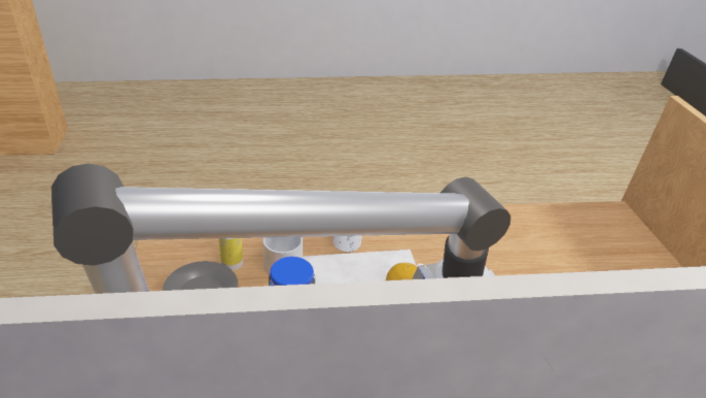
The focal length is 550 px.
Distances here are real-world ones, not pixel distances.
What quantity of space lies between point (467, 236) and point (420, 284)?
1.312ft

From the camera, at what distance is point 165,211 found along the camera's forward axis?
1.829 feet

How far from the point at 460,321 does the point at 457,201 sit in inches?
15.60

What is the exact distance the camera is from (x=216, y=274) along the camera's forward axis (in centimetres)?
115.6

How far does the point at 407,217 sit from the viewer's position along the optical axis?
0.690 m

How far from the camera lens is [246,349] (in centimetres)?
33.7

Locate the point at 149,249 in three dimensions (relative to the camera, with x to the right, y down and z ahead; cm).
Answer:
(-45.9, 11.3, 121.6)

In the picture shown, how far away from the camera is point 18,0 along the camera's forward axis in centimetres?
224.4

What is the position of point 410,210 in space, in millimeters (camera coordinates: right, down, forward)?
(72, 15, 692)

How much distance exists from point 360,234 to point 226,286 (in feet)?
1.781

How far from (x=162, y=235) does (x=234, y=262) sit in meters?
0.614

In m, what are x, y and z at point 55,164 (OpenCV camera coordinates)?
(-1.391, -0.160, 2.511)

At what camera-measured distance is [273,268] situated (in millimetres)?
1001

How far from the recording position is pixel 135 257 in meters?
0.594

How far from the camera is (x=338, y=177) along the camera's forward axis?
8.510ft

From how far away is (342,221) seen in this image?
2.134 ft

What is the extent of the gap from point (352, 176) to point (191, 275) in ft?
4.999
